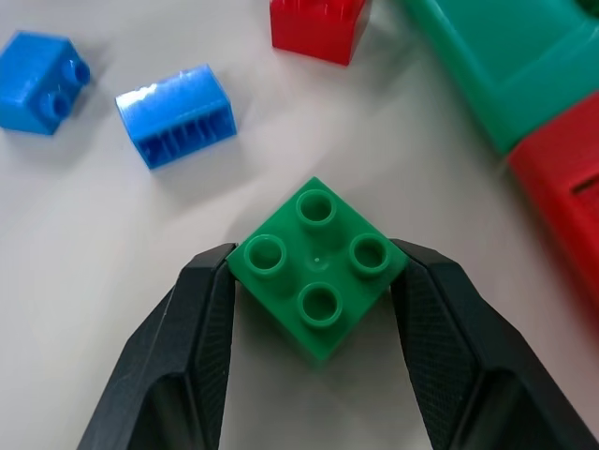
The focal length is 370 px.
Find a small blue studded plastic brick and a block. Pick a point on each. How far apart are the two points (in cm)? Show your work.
Small blue studded plastic brick: at (44, 74), depth ~ 11.8 cm
Block: at (316, 264), depth ~ 8.5 cm
Difference across the image ~ 10.3 cm
Depth difference = 11.8 - 8.5 = 3.3 cm
Distance = sqrt(difference across the image**2 + depth difference**2) = sqrt(10.3**2 + 3.3**2) = 10.8 cm
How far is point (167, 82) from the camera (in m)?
0.116
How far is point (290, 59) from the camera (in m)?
0.143
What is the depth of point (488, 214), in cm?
11.0
